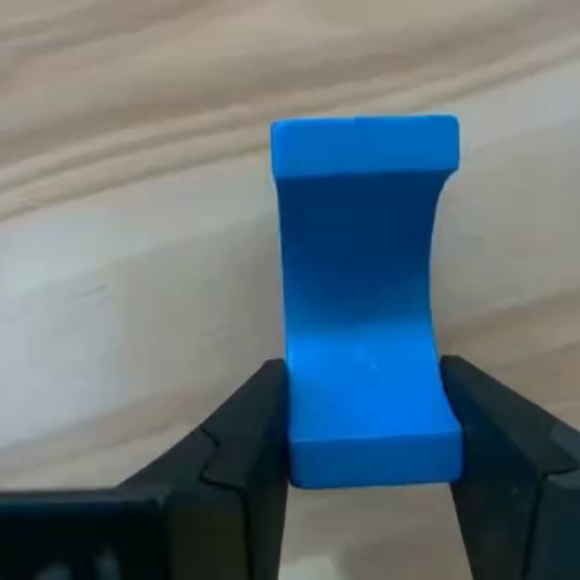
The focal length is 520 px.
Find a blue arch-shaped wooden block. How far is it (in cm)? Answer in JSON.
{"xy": [363, 298], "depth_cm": 10.1}
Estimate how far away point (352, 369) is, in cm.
9.6
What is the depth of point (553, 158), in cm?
12.1
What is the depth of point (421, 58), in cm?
11.8
